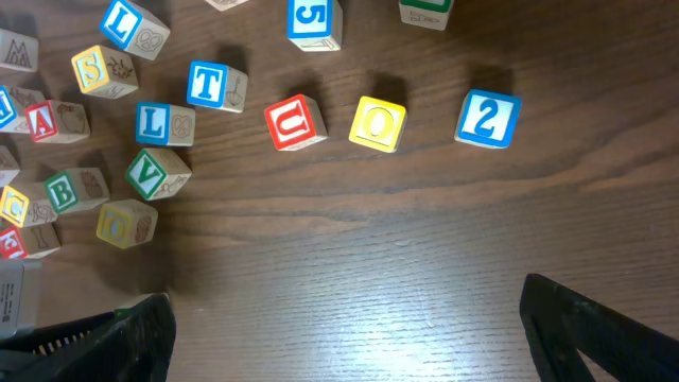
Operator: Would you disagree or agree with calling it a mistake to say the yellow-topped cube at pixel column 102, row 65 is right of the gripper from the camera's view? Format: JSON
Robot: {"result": "agree"}
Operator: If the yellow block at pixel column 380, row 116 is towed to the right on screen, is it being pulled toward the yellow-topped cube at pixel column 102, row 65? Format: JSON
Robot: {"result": "no"}
